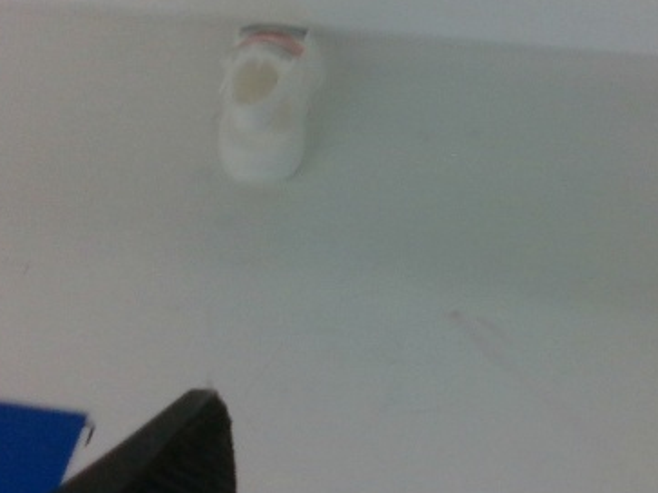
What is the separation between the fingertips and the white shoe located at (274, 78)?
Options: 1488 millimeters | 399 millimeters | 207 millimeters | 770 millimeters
399 millimeters
